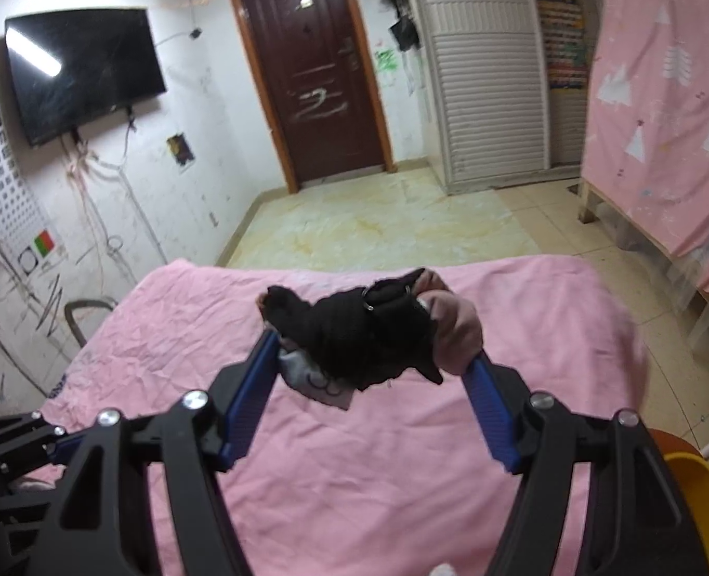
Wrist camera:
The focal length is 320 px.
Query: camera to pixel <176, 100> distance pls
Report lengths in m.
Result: 1.45 meters, roughly.
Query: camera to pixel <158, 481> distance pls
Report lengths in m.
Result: 0.18 meters, roughly.
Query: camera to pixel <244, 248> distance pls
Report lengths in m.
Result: 2.08 meters, roughly.
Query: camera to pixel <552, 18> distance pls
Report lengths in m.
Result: 1.13 meters, roughly.
